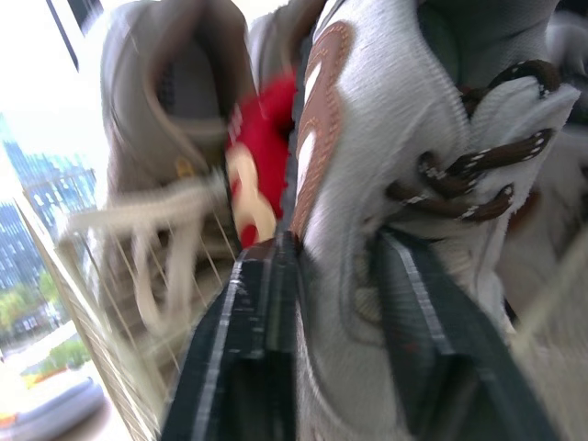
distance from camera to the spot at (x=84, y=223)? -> 14.8 cm.
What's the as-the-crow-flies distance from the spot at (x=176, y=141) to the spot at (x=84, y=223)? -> 5.7 cm.
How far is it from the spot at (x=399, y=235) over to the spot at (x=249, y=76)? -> 16.0 cm.
